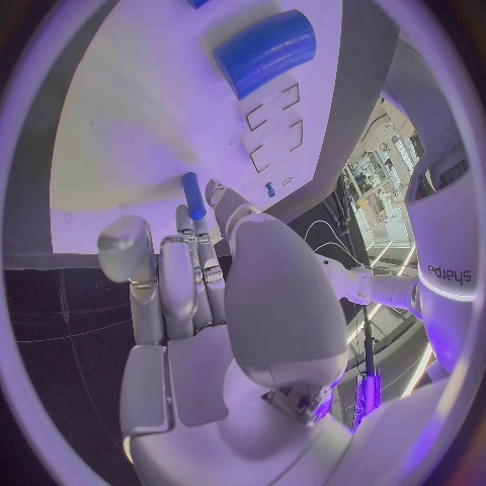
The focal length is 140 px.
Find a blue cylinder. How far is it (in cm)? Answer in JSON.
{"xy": [189, 181], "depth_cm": 12.8}
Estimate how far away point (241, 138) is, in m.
0.132
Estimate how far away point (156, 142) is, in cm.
9.1
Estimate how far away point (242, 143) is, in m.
0.136
